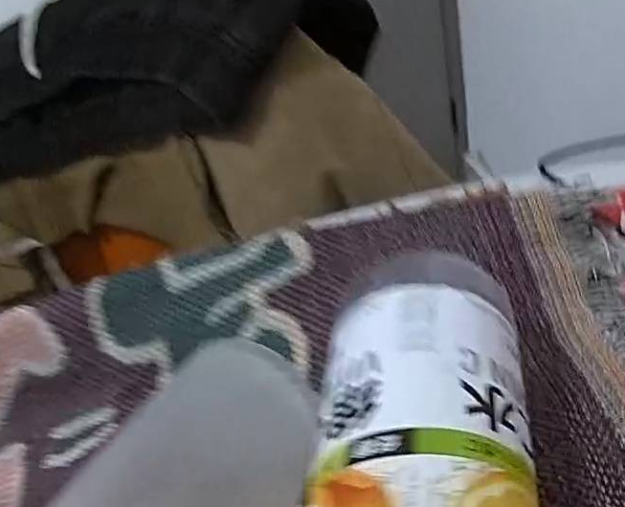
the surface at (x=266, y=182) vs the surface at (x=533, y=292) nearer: the surface at (x=533, y=292)
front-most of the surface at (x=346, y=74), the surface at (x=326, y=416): the surface at (x=326, y=416)
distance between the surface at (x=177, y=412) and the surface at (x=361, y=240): 12.4cm
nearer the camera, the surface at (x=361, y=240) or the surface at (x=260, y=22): the surface at (x=361, y=240)
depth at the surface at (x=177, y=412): 16.6cm
